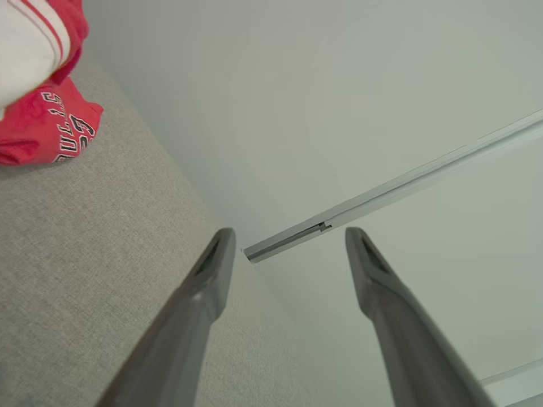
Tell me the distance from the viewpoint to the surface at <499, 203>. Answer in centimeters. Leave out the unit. 72.2
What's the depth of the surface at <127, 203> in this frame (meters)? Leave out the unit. 0.276
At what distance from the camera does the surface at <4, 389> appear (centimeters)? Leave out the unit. 13.8
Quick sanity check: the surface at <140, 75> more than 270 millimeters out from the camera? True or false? true
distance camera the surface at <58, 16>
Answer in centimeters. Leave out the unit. 16.5
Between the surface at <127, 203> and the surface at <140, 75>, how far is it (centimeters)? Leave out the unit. 46.2
